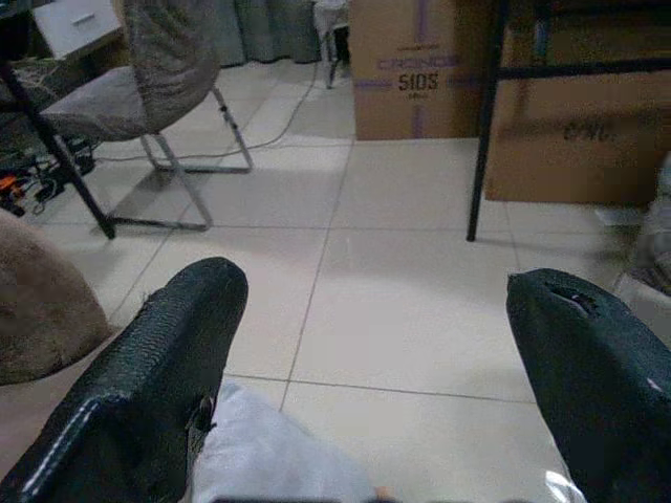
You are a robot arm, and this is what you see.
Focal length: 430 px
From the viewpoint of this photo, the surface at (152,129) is 118.9 cm away.
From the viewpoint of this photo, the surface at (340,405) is 90.9 cm away.
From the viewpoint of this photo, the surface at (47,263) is 55.7 cm away.
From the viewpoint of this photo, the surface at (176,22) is 108.3 cm away.
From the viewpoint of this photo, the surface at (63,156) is 126.7 cm away.
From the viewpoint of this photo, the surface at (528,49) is 99.6 cm away.
